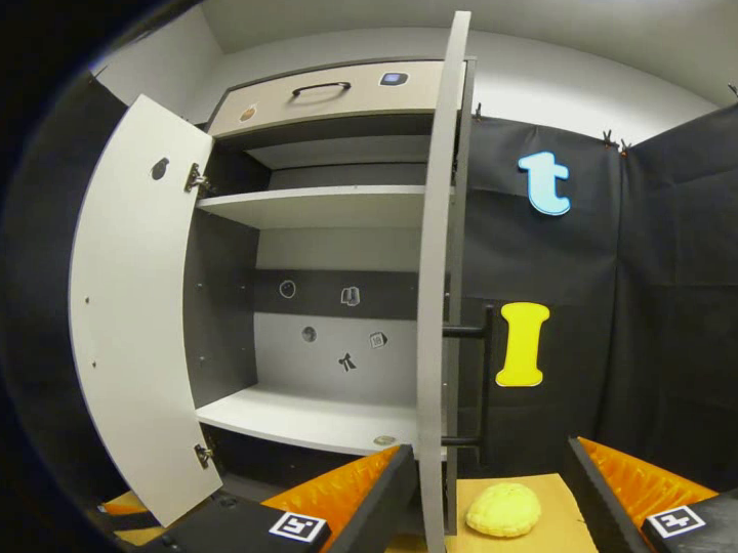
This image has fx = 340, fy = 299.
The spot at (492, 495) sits 55.4 cm from the camera.
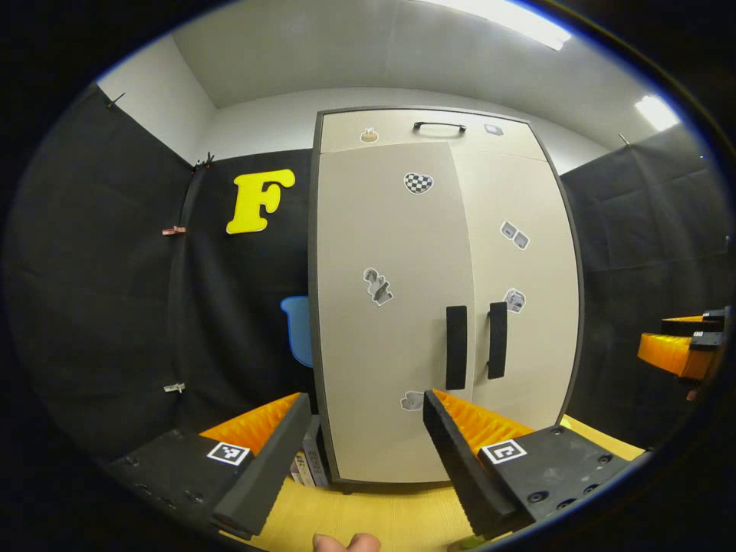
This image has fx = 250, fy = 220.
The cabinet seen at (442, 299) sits 36.5 cm from the camera.
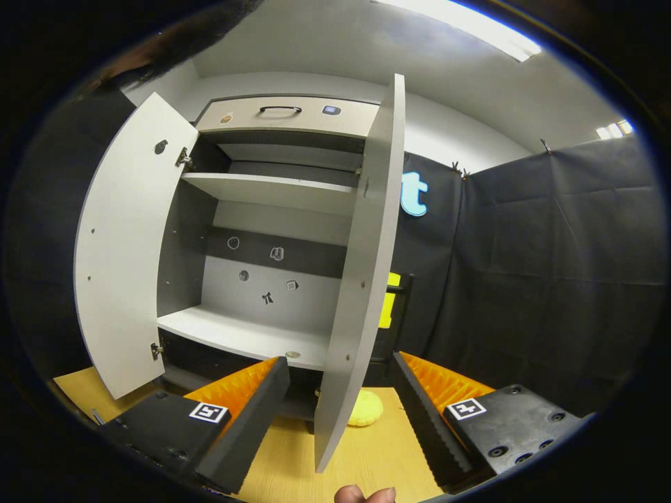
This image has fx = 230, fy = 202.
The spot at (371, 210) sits 26.7 cm from the camera.
